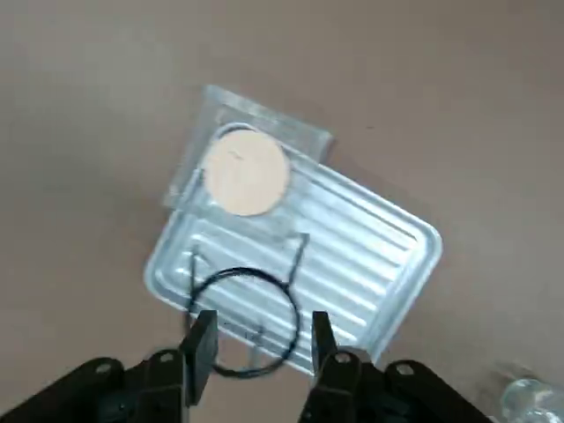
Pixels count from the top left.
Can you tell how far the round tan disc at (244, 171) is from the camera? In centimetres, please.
33.5cm

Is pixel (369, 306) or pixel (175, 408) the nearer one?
pixel (175, 408)

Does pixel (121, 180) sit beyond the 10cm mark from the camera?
yes

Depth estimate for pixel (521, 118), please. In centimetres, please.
34.6cm

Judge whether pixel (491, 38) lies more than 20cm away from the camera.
yes

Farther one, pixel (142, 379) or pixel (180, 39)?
pixel (180, 39)

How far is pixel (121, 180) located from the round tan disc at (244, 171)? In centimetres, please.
12.8cm

